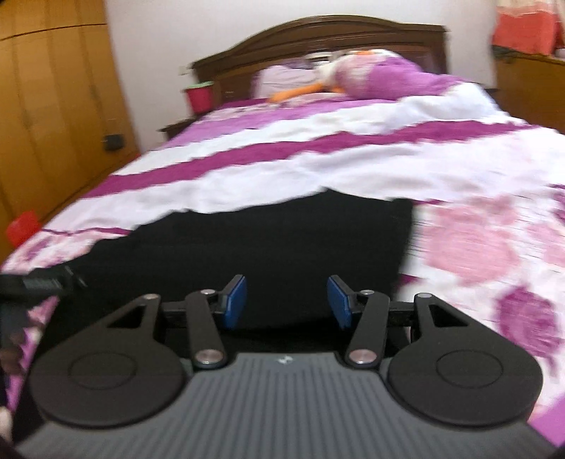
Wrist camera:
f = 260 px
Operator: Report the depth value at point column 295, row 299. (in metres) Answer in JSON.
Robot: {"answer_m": 0.222}
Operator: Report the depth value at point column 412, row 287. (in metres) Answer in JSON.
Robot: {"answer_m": 0.211}
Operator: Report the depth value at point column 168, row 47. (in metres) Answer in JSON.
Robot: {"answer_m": 1.889}
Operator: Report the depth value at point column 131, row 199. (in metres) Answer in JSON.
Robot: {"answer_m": 0.556}
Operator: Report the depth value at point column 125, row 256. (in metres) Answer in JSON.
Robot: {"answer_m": 0.348}
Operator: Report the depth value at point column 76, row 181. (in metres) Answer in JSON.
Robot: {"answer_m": 1.691}
